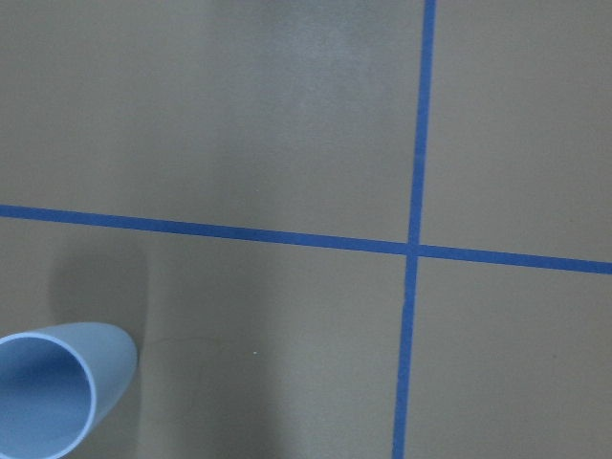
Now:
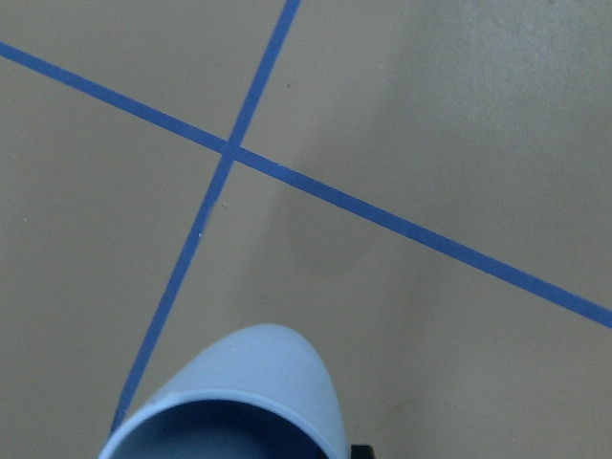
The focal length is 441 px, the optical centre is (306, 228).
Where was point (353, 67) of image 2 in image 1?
[16, 111]
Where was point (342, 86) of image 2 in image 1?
[12, 128]
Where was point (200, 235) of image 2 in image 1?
out of view
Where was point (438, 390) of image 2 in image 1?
[158, 332]
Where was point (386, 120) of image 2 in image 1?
[54, 144]
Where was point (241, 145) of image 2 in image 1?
out of view
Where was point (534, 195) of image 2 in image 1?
[176, 166]
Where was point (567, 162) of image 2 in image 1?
[190, 135]
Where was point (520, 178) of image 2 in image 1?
[163, 156]
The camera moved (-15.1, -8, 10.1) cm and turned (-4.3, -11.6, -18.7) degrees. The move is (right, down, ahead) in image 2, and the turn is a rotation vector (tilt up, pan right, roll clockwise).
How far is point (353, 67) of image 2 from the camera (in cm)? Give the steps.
Match in image 1: (16, 111)
Lens distortion: small
Without the rotation = (16, 111) rotated by (4.3, 11.6, 18.7) degrees = (175, 20)
Disparity in x = 175 − 353 = -178 px
Pixels from centre = 175 − 306 = -131 px
Depth = (focal length × move right − pixels from centre × move ahead) ÷ disparity = (441 × (-15.1) − (-131) × 10.1) ÷ (-178) = (-6659.1 − (-1323.1)) ÷ (-178) = -5336 ÷ (-178) = 30.0 cm
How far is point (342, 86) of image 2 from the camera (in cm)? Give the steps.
Match in image 1: (12, 128)
Lens distortion: small
Without the rotation = (12, 128) rotated by (4.3, 11.6, 18.7) degrees = (167, 35)
Disparity in x = 167 − 342 = -175 px
Pixels from centre = 167 − 306 = -139 px
Depth = (focal length × move right − pixels from centre × move ahead) ÷ disparity = (441 × (-15.1) − (-139) × 10.1) ÷ (-175) = (-6659.1 − (-1403.9)) ÷ (-175) = -5255.2 ÷ (-175) = 30.0 cm
